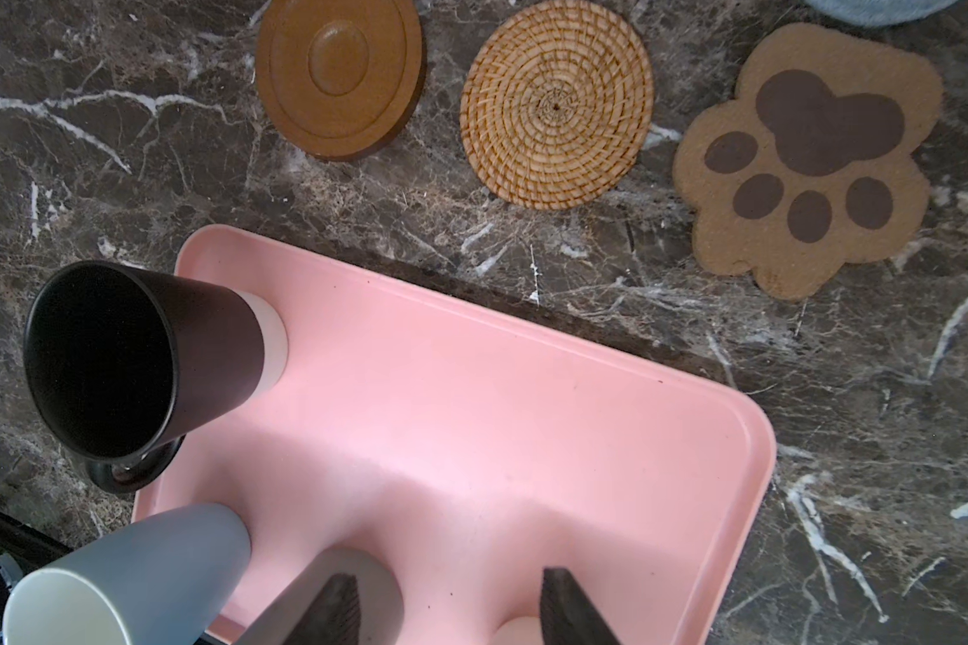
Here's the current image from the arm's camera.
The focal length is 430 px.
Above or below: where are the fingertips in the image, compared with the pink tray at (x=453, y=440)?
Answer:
Below
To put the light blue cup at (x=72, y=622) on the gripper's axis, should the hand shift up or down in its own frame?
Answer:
Down
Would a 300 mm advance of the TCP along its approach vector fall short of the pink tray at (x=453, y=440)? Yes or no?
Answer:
No
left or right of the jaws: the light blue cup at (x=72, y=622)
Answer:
Left
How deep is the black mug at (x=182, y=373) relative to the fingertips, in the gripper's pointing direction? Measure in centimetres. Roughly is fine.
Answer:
Approximately 11 cm
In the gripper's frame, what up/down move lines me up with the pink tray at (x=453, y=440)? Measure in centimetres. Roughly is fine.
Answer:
Down: 8 cm
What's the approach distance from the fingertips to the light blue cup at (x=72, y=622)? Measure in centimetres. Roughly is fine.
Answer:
Approximately 9 cm
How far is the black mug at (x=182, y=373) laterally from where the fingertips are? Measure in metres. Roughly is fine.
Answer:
Left: 0.12 m
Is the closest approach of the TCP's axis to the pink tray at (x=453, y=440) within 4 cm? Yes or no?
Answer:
No
